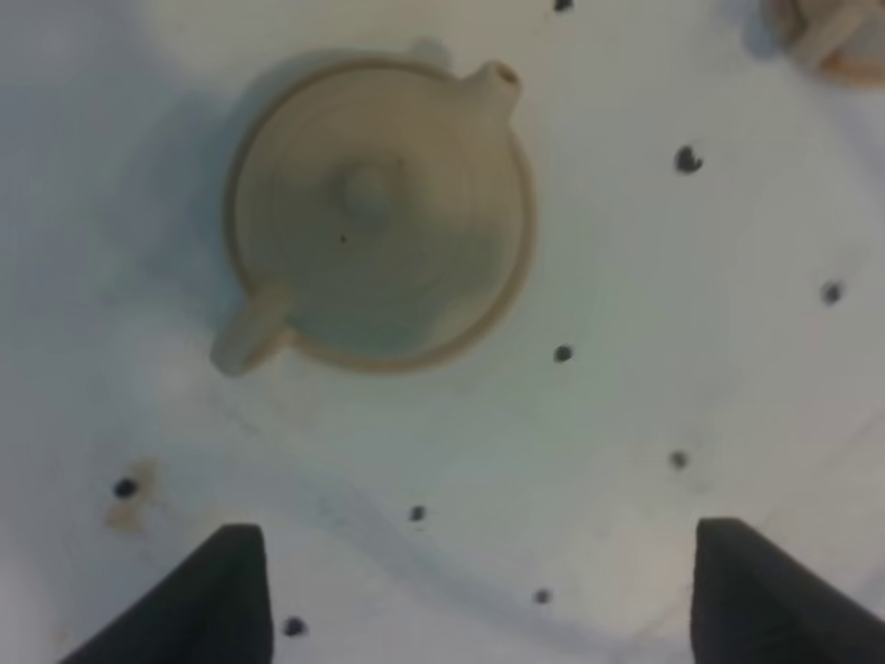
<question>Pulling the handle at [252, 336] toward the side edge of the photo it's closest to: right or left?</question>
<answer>left</answer>
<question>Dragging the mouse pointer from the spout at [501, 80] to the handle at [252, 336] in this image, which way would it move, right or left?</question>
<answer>left</answer>
